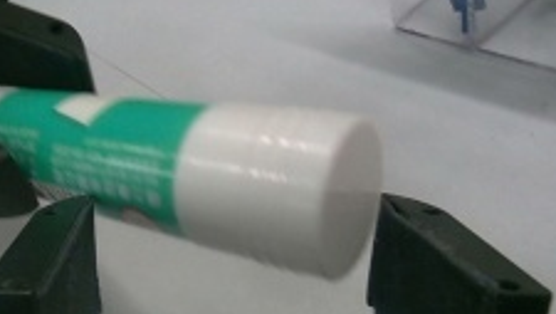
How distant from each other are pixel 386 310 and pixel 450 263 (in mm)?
21

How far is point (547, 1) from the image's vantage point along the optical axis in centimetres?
19.9

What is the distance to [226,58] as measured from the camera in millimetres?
294

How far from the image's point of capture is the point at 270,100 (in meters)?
0.256

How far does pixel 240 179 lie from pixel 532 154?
0.443 feet

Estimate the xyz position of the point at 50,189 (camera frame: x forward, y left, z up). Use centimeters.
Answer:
(11.0, 4.9, -0.7)

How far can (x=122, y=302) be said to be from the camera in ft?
0.635

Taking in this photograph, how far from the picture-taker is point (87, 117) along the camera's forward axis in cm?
10.6

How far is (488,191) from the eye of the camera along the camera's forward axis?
18.7 centimetres

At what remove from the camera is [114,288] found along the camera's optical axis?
0.656 feet

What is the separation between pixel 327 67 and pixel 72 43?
157mm

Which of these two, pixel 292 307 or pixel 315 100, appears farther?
pixel 315 100

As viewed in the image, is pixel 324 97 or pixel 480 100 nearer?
pixel 480 100

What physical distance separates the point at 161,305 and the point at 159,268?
17 mm

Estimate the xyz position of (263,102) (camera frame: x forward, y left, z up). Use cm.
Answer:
(25.7, 0.8, 2.5)

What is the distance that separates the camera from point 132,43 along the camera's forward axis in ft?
1.114

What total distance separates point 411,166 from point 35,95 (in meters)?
0.135

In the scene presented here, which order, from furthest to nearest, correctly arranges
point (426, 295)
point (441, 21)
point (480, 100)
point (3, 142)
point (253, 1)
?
1. point (253, 1)
2. point (441, 21)
3. point (480, 100)
4. point (3, 142)
5. point (426, 295)

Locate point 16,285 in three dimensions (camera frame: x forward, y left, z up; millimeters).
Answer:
(63, 33, -16)

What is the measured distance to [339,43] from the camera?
10.66 inches

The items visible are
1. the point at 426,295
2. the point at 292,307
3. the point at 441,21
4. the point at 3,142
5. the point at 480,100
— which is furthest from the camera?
the point at 441,21

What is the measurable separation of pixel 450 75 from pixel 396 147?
42mm

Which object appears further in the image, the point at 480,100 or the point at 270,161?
the point at 480,100
